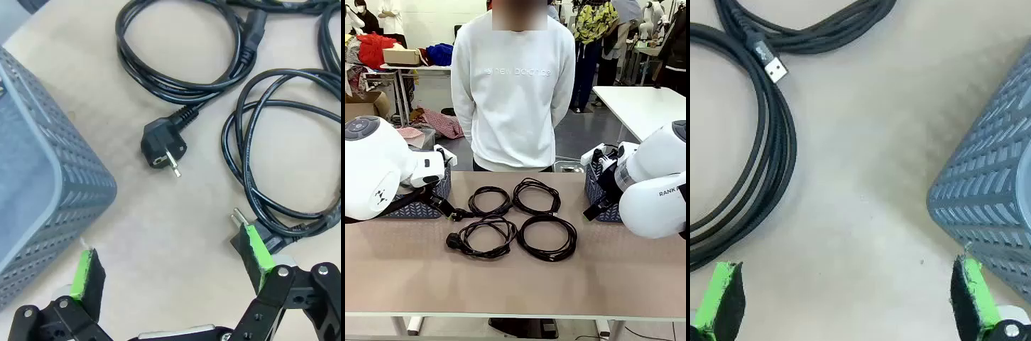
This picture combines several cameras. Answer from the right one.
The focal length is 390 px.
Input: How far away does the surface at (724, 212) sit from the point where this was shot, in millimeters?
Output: 238
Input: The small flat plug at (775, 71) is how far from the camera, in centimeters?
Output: 24
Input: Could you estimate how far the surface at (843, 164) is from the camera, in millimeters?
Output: 258
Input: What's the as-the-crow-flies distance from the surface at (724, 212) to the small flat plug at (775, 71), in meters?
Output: 0.10
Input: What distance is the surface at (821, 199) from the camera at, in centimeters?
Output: 25
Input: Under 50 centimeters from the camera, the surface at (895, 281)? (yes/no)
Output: yes
